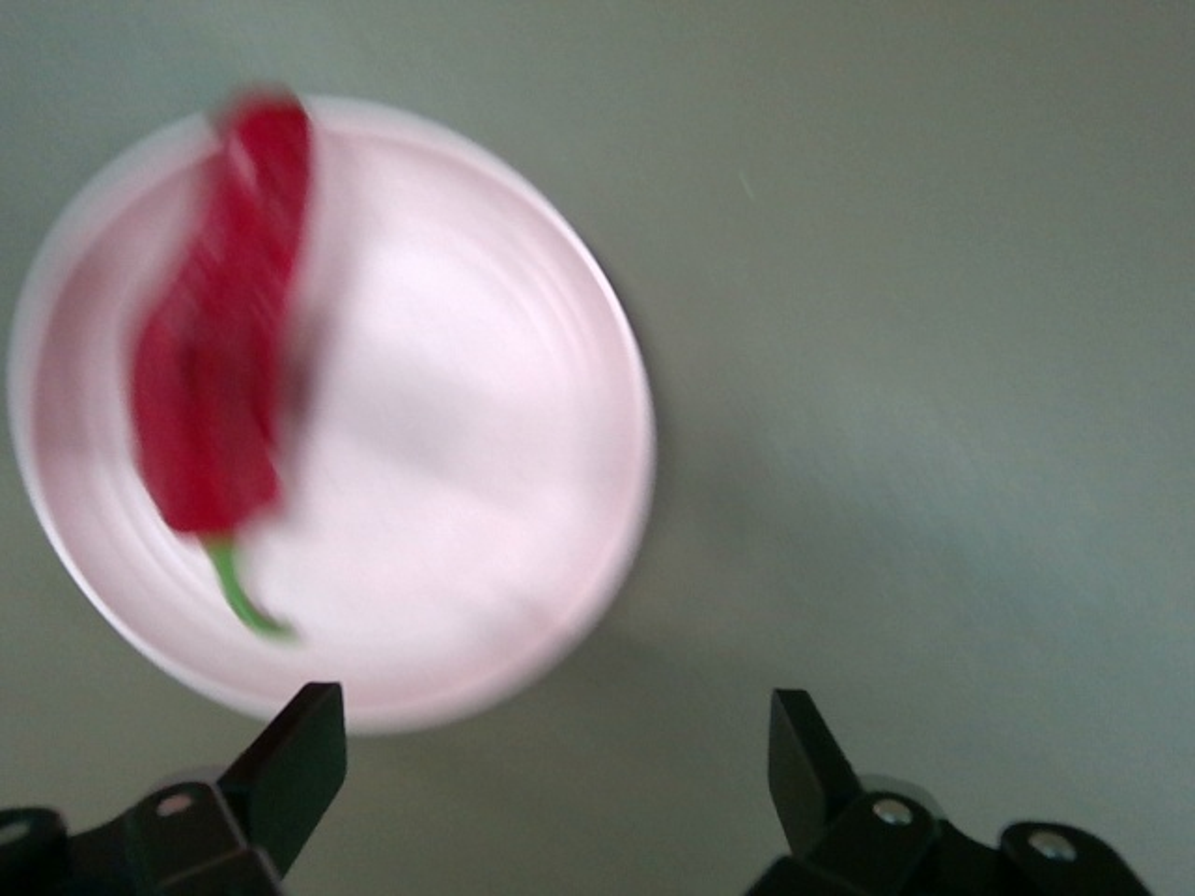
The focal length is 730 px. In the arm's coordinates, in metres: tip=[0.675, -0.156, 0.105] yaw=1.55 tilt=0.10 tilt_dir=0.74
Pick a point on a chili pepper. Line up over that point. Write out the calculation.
Chili pepper: pixel (221, 344)
Going straight down, the gripper lands at: (556, 599)
Error right in the picture ≈ -0.090 m
Error up in the picture ≈ 0.088 m
Picture right, in the arm's axes = (cos(yaw), sin(yaw)) = (cos(1.55), sin(1.55)) = (0.021, 1.000)
Picture up, in the arm's axes = (-sin(yaw), cos(yaw)) = (-1.000, 0.021)
Move = error right × picture right + error up × picture up = -0.090 × (0.021, 1.000) + 0.088 × (-1.000, 0.021) = (-0.090, -0.088) m
Goal = tip + move = (0.675, -0.156) + (-0.090, -0.088) = (0.585, -0.244) m
Length of the move = √((-0.090)² + (-0.088)²) = 0.126 m
Already lined up (within 0.02 m)? 0.126 ≥ 0.02, so no
